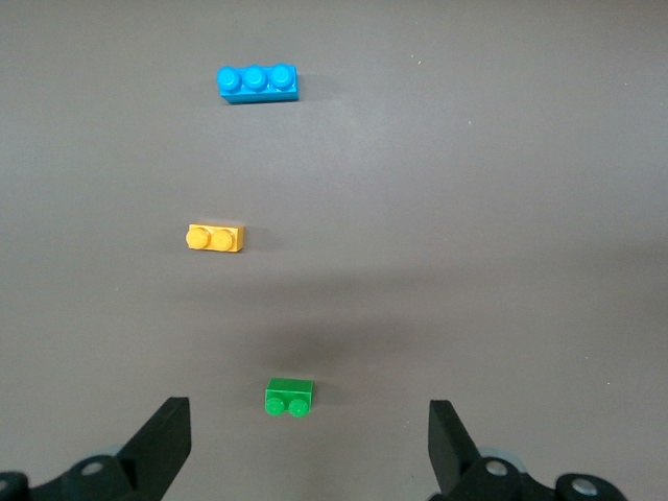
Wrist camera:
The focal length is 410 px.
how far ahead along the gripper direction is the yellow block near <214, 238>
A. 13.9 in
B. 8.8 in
A
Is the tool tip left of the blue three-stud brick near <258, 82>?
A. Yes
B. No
B
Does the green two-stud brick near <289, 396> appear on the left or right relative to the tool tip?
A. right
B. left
B
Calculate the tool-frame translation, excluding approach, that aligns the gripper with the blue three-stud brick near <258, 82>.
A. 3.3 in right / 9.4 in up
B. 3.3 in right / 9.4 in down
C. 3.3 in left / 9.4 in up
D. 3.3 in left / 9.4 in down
C
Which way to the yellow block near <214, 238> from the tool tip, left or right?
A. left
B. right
A
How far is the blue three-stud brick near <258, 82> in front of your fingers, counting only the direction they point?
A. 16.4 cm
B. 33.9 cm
B
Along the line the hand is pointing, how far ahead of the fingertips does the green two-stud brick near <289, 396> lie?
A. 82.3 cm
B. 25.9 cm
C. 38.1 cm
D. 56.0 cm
C
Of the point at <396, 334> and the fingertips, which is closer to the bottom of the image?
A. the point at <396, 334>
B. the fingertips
B
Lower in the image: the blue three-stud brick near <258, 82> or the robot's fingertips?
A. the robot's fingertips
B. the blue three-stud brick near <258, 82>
A
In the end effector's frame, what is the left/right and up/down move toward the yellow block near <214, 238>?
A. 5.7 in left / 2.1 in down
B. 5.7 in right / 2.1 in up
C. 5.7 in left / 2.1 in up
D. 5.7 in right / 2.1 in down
C
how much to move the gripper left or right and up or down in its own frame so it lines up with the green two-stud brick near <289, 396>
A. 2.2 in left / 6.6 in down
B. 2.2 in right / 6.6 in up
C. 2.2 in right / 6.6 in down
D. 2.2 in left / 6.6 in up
A
